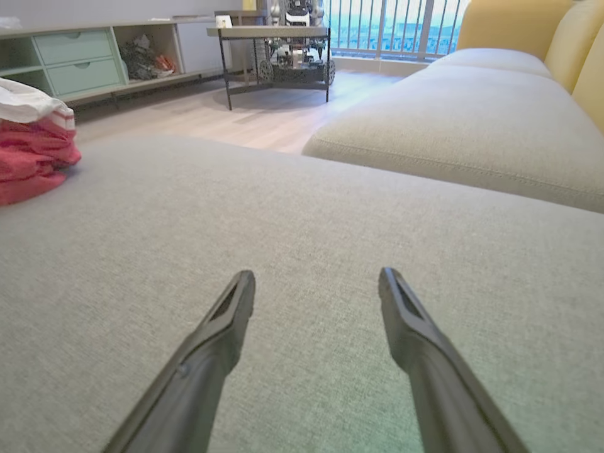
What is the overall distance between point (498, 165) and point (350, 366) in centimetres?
45.8

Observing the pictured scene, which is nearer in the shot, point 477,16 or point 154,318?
point 154,318

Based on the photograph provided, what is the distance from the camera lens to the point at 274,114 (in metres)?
2.086

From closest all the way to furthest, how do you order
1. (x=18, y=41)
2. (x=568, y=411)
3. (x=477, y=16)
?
(x=568, y=411) → (x=18, y=41) → (x=477, y=16)

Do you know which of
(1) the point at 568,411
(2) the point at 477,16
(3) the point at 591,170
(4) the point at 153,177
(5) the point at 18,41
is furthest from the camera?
(2) the point at 477,16

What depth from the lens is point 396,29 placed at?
11.553ft

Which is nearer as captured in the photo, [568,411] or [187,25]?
[568,411]

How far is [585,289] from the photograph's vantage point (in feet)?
0.586

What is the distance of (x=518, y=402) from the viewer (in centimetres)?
12.5

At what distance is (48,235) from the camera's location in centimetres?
25.1

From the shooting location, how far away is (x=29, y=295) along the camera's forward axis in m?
0.197

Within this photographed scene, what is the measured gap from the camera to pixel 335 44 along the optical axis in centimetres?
392.9

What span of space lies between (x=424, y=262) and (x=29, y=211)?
346mm

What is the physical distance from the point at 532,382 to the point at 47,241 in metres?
0.332

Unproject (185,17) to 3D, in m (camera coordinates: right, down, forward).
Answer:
(-0.857, -1.541, 2.410)

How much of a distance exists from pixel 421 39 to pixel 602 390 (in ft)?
13.390

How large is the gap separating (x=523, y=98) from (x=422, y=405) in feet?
3.121

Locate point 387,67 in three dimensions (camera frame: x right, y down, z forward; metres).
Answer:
(0.956, -1.762, 3.554)

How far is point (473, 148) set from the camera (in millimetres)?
501

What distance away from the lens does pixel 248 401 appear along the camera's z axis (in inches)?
5.25

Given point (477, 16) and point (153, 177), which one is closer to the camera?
point (153, 177)

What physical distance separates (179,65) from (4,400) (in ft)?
8.924

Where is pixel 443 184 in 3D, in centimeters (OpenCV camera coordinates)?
(14.9, -4.4, 32.7)
